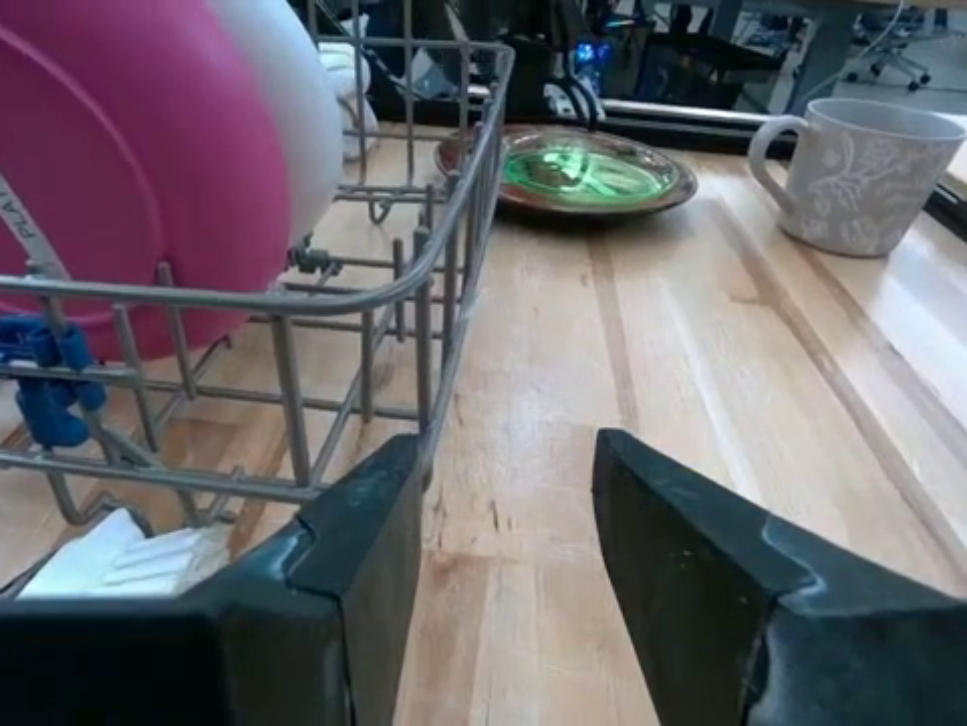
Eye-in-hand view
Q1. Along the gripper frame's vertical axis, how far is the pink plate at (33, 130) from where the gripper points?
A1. 0.052 m up.

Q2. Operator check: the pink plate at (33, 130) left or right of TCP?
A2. Left.

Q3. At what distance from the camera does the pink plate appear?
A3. About 0.195 m.

